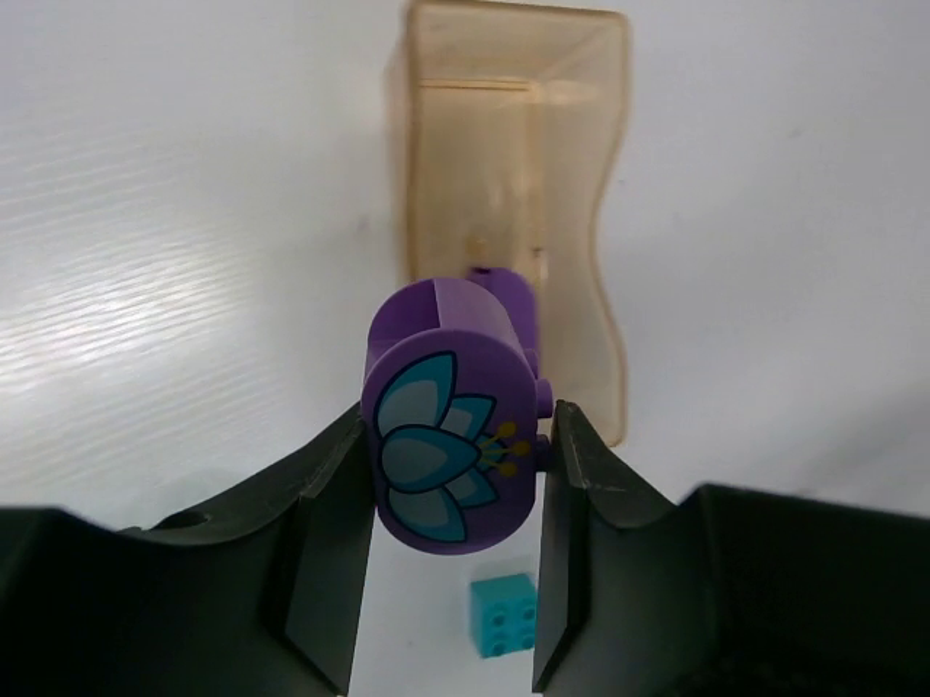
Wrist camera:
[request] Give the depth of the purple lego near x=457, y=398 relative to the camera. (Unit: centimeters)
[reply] 12 cm from the camera.
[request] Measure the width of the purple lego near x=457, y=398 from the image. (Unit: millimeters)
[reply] I'd say 39 mm.
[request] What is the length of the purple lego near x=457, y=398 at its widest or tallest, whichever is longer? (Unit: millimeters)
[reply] Around 64 mm, longest side.
